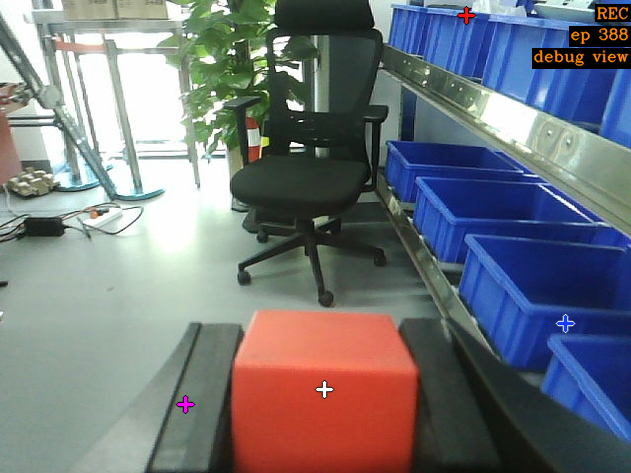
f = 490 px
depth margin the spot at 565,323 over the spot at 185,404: 902 mm
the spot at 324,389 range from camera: 83 mm
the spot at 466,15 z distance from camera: 1197 mm
